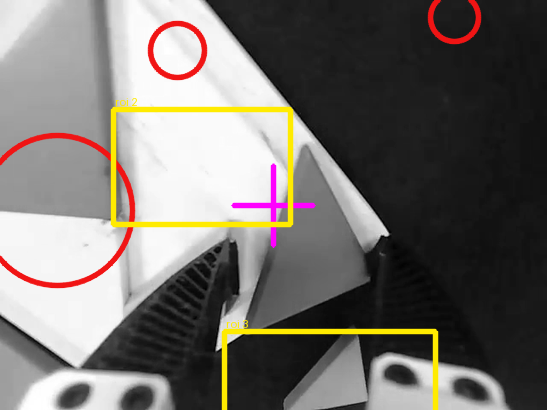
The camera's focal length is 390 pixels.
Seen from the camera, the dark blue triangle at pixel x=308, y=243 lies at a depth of 12.9 centimetres.
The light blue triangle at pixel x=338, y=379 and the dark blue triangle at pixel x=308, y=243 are 6.4 centimetres apart.
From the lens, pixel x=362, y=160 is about 12.8 centimetres away.
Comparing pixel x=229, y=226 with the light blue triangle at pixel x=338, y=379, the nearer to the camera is pixel x=229, y=226.
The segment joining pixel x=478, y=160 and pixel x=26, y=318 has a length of 16.9 centimetres.
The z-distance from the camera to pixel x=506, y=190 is 13.6 centimetres.
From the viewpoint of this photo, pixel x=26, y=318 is 14.3 centimetres away.
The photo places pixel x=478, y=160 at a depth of 13.1 centimetres.
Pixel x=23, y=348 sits 14.8 centimetres from the camera.
